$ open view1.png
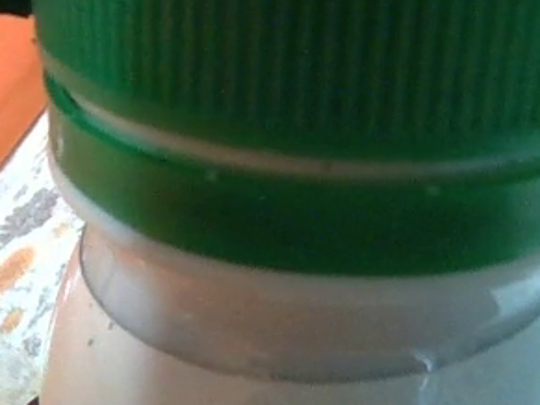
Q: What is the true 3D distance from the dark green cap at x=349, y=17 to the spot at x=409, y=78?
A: Somewhere around 5 mm.
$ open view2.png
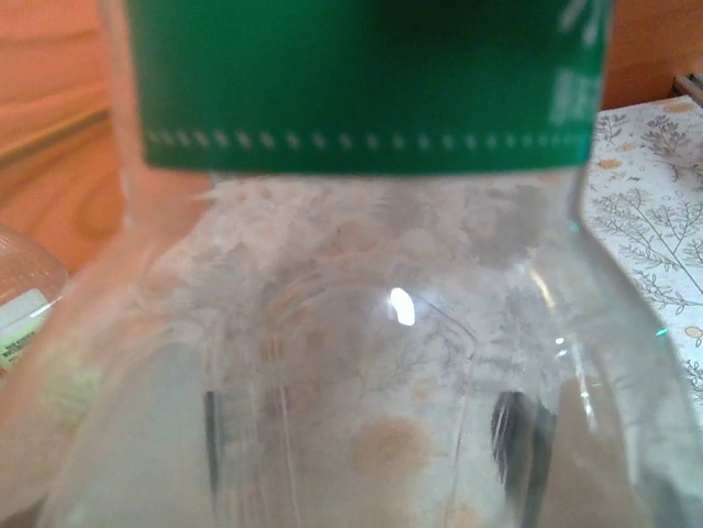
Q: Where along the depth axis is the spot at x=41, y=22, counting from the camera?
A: Around 554 mm.
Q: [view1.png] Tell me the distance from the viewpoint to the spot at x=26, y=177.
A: Its depth is about 594 mm.
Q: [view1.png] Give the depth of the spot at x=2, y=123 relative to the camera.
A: I'd estimate 704 mm.
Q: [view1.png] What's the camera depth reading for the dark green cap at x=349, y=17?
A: Close to 40 mm.
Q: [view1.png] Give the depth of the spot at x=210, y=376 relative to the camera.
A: The depth is 56 mm.
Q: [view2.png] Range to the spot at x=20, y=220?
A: It's 521 mm away.
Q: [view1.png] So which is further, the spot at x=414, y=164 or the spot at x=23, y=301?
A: The spot at x=23, y=301 is more distant.
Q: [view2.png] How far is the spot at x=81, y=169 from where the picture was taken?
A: It's roughly 599 mm from the lens.
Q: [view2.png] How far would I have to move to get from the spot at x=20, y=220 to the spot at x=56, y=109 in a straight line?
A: Close to 161 mm.
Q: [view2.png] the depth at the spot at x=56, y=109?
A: Maybe 569 mm.
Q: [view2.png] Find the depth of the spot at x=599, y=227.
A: Looks like 347 mm.
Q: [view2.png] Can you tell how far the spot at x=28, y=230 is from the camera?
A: That's 528 mm.
